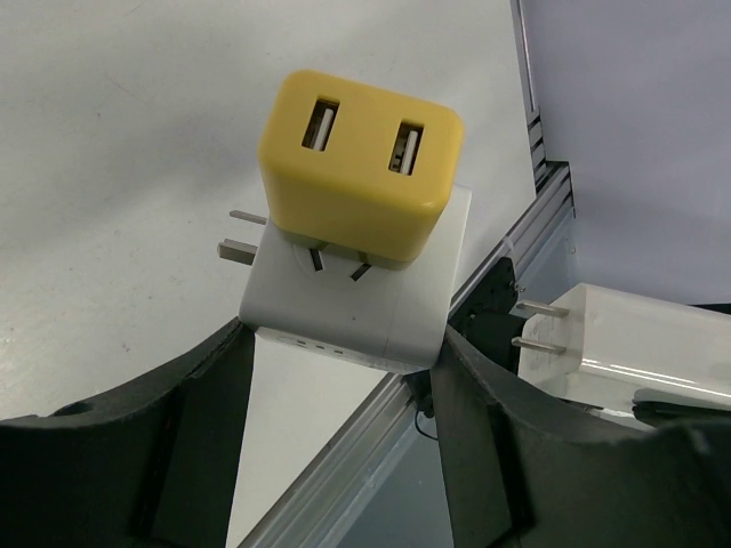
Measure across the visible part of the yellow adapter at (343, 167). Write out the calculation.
Actual size ≈ 4.0 cm
Endpoints: (259, 144), (449, 196)
Size in pixels = √((449 - 259)² + (196 - 144)²) = 197 px
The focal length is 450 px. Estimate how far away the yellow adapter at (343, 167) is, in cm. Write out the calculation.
Depth = focal length · actual size / size in pixels = 450 · 4.0 / 197 = 9.1 cm
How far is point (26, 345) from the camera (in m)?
0.21
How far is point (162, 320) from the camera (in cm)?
25.5
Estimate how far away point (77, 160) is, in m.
0.21
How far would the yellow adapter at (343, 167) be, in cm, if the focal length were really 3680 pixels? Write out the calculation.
Depth = focal length · actual size / size in pixels = 3680 · 4.0 / 197 = 74.7 cm
